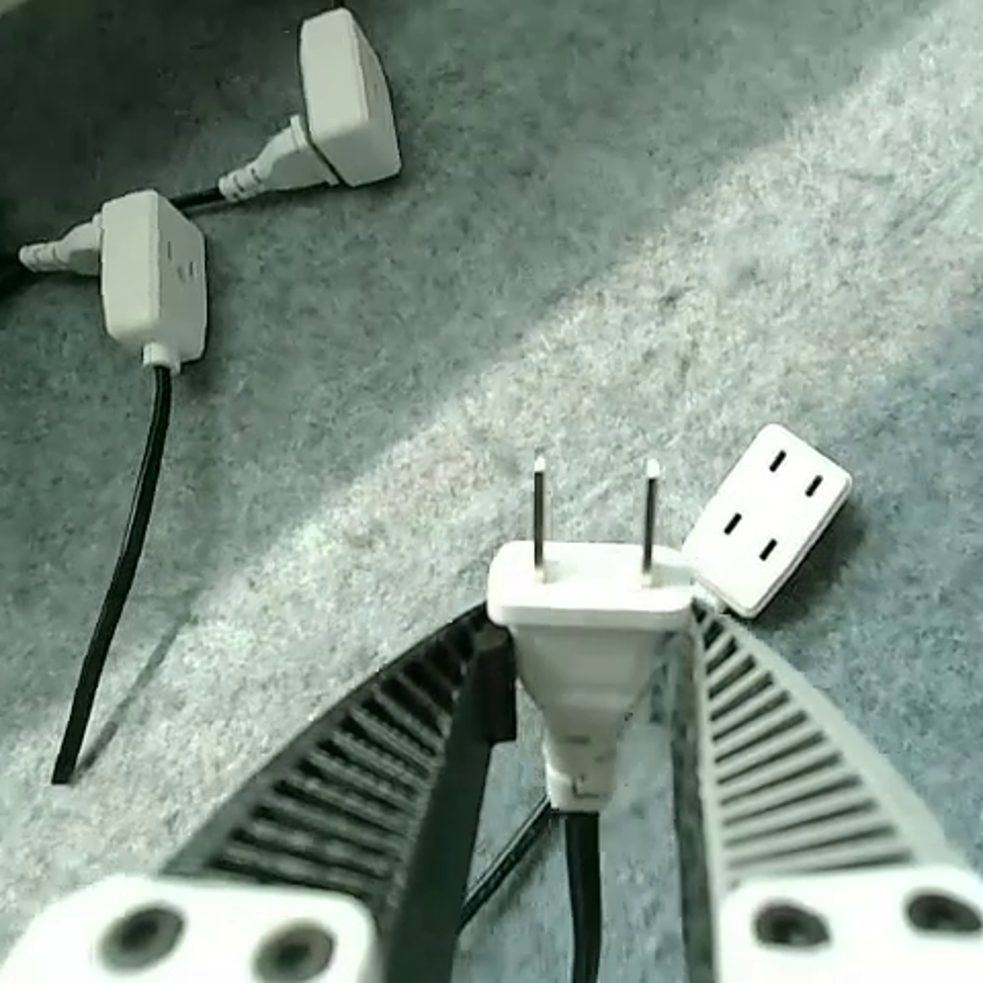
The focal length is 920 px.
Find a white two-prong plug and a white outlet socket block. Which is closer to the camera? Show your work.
White two-prong plug: at (580, 590), depth ≈ 11.4 cm
White outlet socket block: at (768, 519), depth ≈ 25.4 cm
Depths: 11.4 < 25.4
Answer: white two-prong plug
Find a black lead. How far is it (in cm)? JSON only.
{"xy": [142, 492], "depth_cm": 28.1}
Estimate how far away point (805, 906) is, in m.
0.073
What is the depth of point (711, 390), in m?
0.289
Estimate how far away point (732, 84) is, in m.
0.320
